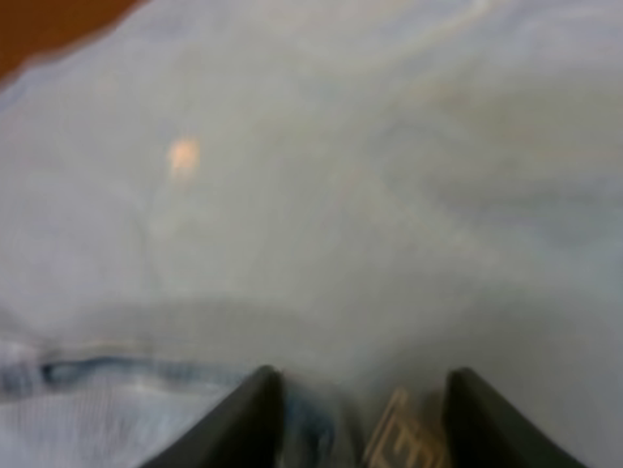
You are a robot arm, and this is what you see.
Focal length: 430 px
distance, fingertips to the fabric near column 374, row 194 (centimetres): 6.8
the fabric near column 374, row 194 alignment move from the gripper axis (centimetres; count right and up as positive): [0.3, 2.4]
